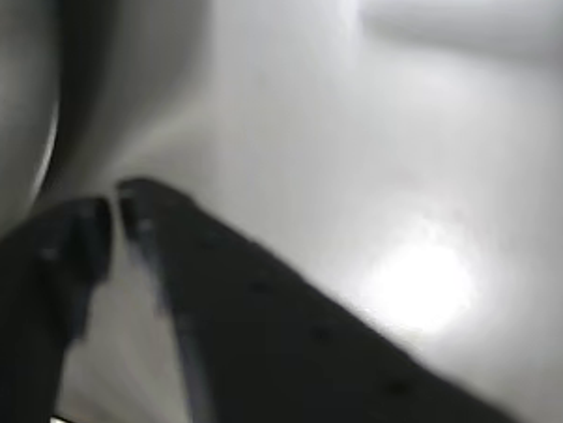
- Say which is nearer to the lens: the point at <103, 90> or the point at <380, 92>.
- Pretty sure it's the point at <380, 92>.
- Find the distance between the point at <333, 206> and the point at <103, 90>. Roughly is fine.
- It's about 3 inches.
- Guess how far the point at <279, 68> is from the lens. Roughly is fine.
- I'd estimate 7 inches.
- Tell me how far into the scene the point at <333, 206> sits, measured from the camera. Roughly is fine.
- 7 inches from the camera.
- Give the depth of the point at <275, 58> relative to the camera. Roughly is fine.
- Around 7 inches.
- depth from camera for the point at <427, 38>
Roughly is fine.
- I'd estimate 6 inches.
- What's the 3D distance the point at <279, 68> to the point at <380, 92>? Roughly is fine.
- roughly 1 inch
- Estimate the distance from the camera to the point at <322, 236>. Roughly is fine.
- 8 inches from the camera.
